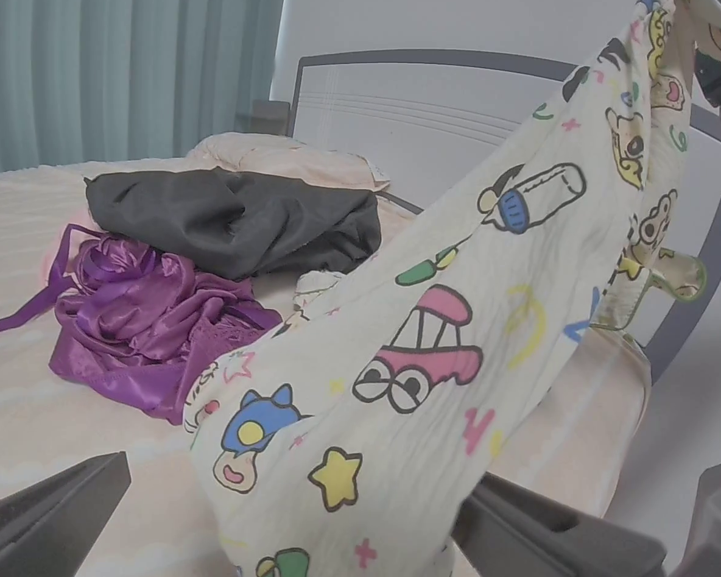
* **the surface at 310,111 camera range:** 119.2 centimeters
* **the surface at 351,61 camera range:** 97.7 centimeters
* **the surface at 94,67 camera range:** 82.8 centimeters
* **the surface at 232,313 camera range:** 30.3 centimeters
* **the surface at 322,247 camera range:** 39.9 centimeters
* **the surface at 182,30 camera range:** 102.3 centimeters
